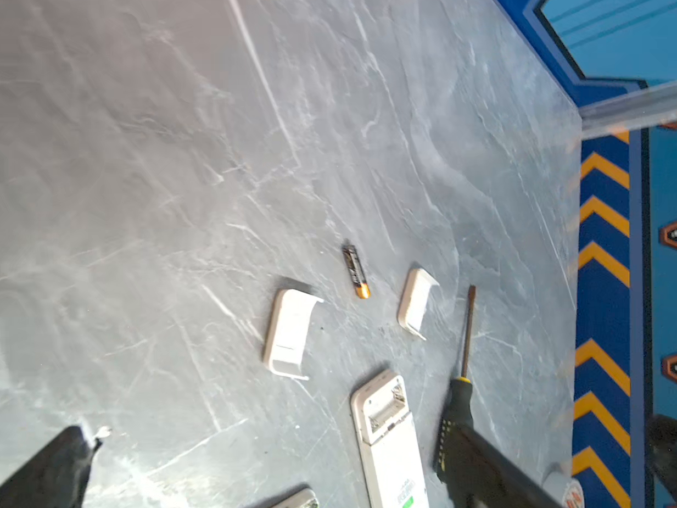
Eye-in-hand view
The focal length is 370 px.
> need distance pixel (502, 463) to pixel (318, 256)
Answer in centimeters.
About 21.5 centimeters apart.
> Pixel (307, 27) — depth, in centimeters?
It's roughly 28.9 centimeters from the lens.
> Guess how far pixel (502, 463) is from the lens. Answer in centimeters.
Roughly 8.9 centimeters.
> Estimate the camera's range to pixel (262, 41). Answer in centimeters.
About 25.8 centimeters from the camera.
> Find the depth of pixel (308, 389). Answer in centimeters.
28.5 centimeters or so.
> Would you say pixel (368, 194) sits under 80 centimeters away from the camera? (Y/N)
Y
